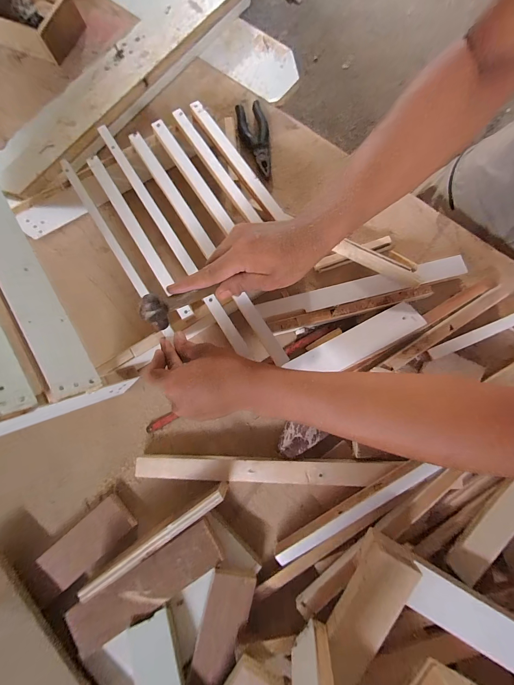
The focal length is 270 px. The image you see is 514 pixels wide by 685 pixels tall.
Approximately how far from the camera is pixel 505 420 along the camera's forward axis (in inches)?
8.65

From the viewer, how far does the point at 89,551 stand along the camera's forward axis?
1.142ft

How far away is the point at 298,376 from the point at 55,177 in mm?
504

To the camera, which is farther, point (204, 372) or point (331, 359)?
point (331, 359)

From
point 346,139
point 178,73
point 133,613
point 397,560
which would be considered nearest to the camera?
point 397,560

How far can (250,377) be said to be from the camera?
0.924ft

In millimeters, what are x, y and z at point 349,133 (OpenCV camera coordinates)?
(464, -1052, 1372)

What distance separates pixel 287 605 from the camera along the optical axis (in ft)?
1.04

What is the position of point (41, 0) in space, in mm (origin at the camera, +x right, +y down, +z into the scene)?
(-400, -636, 507)

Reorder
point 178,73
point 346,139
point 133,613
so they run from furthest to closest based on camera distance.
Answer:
point 346,139
point 178,73
point 133,613

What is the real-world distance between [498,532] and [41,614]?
56.7 cm

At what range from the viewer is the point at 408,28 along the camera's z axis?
56.47 inches

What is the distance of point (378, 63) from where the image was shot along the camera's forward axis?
1407 mm

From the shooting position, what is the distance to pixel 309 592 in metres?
0.32

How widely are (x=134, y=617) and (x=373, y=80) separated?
2.12 metres

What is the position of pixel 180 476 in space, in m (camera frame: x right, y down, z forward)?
(-0.100, 0.176, 0.358)

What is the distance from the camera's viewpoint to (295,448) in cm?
36.1

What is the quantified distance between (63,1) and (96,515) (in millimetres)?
854

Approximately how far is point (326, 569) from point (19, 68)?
975 millimetres

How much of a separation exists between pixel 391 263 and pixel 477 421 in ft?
0.82

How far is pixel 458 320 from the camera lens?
394mm

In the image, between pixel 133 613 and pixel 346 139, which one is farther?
pixel 346 139

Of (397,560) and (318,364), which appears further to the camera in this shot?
(318,364)
